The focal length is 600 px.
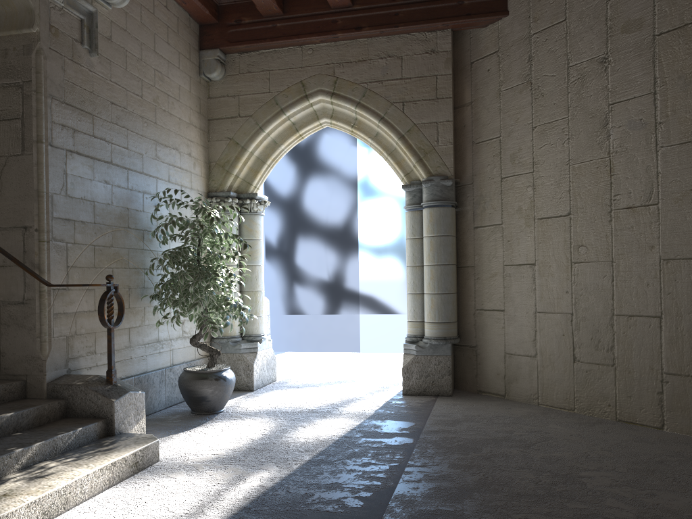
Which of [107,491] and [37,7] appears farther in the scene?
[37,7]

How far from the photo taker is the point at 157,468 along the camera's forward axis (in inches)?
118

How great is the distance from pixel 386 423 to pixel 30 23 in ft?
10.2

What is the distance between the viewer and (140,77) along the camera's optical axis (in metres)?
4.24

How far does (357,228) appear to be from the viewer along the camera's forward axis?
688cm

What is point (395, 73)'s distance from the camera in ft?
16.0

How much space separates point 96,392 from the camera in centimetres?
323

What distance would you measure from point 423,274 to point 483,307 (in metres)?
0.56

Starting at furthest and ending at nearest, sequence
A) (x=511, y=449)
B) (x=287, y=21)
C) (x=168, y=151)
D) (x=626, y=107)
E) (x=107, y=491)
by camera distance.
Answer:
(x=287, y=21) → (x=168, y=151) → (x=626, y=107) → (x=511, y=449) → (x=107, y=491)

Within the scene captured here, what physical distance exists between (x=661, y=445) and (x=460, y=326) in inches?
79.1

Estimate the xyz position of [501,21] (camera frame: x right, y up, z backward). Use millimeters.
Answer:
(1201, 2051, -4615)

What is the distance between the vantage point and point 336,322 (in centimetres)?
1132

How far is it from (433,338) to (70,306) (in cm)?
267

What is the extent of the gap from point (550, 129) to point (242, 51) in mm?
2670

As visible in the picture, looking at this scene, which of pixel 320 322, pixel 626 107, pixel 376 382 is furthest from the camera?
pixel 320 322

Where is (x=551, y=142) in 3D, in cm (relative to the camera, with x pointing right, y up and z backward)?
(146, 103, -424)

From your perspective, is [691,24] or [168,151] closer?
[691,24]

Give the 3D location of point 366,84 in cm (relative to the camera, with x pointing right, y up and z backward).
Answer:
(17, 168, -495)

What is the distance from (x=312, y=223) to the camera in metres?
7.00

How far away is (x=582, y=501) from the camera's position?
245cm

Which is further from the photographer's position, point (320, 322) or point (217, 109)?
point (320, 322)

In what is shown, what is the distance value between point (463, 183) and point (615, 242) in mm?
1494

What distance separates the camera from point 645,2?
364cm
